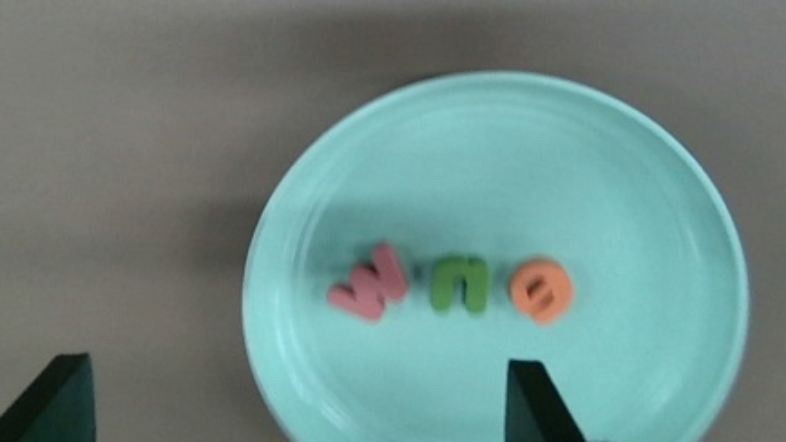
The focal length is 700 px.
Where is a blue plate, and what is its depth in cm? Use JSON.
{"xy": [506, 169], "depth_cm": 28.4}
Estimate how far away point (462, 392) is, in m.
0.30
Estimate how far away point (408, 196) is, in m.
0.29
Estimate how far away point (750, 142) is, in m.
0.28
